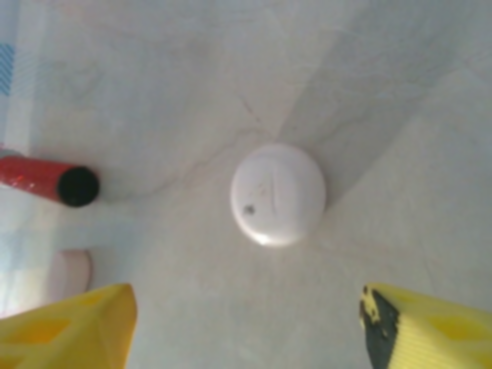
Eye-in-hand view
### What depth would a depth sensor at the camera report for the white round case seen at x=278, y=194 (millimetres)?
137

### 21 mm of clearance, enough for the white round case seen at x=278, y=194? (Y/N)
N.

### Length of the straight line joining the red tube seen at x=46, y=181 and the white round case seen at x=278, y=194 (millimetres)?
235

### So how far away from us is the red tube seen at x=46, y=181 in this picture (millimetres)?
270

